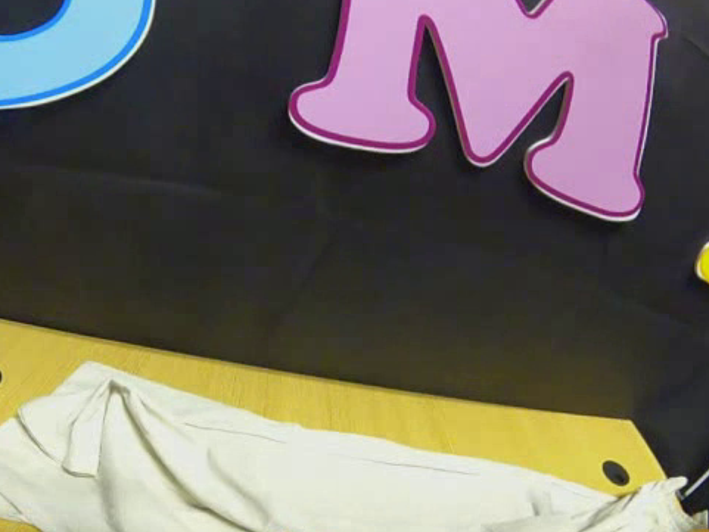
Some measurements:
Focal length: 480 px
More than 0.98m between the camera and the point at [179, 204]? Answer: no
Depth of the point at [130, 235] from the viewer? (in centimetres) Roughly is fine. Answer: It's about 42cm away.
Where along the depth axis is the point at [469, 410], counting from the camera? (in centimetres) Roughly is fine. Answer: The point at [469, 410] sits about 61cm away.
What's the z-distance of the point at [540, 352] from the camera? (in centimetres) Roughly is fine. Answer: It's about 55cm away.
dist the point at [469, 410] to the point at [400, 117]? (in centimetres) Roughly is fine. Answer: Around 43cm, point to point.
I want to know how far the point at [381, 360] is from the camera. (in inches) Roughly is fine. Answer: Its depth is about 22in.
